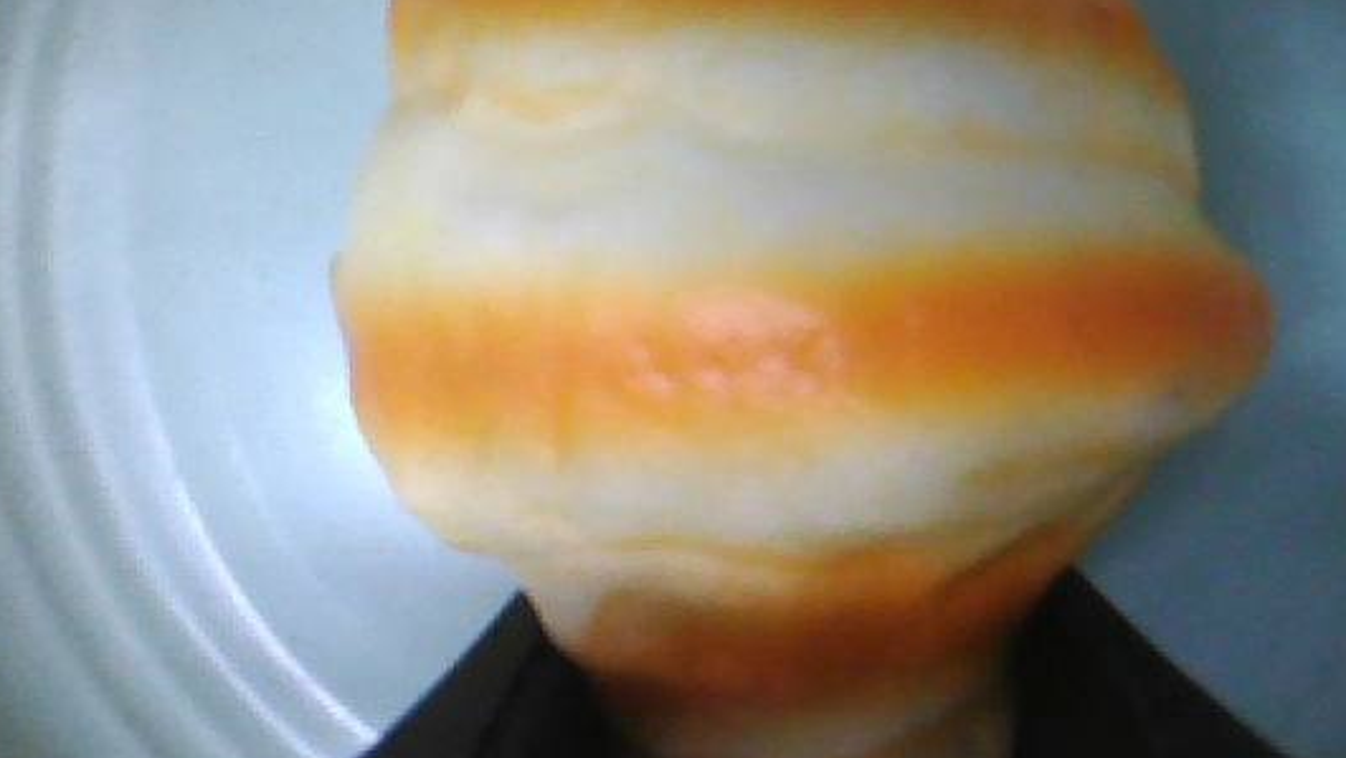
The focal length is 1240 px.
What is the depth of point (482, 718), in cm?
8.7
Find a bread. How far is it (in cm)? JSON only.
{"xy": [787, 277], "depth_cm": 7.6}
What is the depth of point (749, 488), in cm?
7.7
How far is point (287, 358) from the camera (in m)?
0.14
